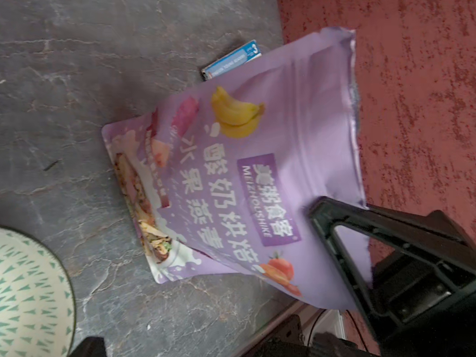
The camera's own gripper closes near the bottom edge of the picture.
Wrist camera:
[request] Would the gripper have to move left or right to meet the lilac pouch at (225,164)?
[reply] Right.
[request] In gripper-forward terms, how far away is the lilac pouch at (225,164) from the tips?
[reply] Around 0.12 m.
